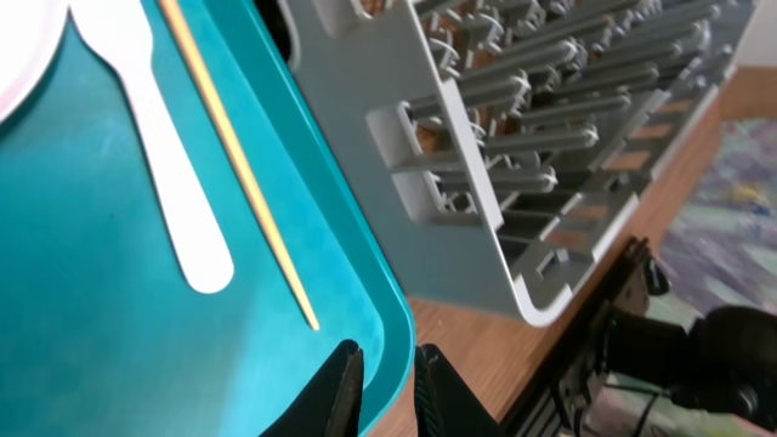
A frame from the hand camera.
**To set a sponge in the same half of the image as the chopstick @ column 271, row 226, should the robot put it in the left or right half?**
left

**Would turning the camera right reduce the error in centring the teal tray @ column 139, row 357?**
no

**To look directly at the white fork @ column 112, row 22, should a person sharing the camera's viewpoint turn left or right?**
left

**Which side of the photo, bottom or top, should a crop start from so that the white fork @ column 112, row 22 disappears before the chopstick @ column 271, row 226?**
top

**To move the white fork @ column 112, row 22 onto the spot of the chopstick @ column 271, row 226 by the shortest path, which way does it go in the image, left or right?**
right

